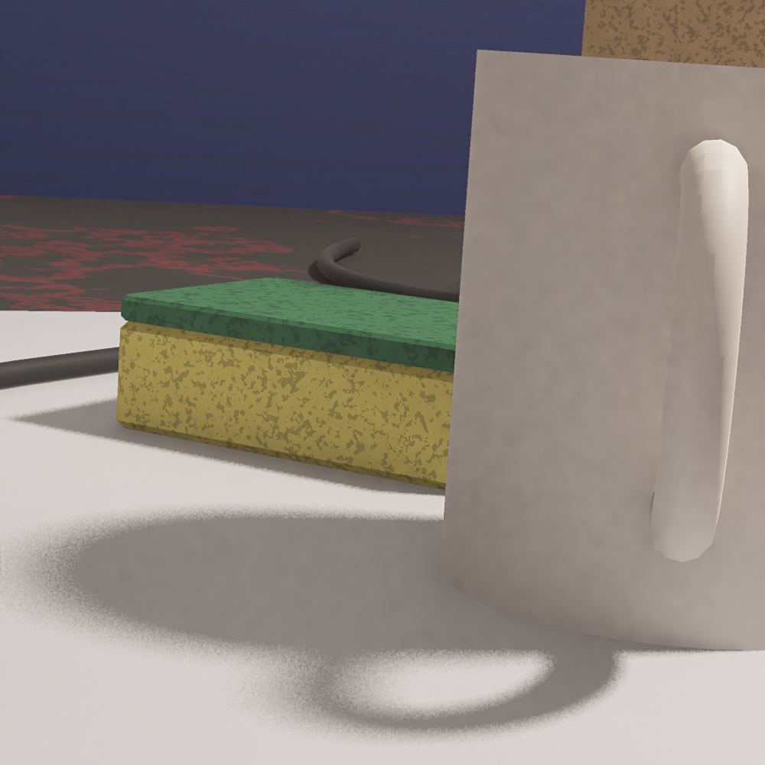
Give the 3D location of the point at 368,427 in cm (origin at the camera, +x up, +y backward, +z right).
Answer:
(-1.0, -43.3, -0.3)

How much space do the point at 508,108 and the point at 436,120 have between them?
817 mm

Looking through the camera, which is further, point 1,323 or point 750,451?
point 1,323

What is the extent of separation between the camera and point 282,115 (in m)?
1.12

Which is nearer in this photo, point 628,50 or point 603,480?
point 603,480

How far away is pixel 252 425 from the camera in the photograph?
1.472 ft

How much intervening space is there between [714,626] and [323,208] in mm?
828

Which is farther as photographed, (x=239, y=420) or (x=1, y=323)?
(x=1, y=323)

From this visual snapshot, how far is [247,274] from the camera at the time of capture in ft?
2.62

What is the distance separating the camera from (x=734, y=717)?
0.29 meters

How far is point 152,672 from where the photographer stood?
0.29 metres

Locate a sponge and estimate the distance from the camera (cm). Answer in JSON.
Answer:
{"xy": [294, 373], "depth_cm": 44.1}

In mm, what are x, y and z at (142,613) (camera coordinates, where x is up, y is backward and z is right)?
(-38, -322, -39)

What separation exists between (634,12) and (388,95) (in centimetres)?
65.7

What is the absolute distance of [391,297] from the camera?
49.4cm

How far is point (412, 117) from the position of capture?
1.14m

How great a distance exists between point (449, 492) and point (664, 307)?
6.1cm

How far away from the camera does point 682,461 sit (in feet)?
0.93
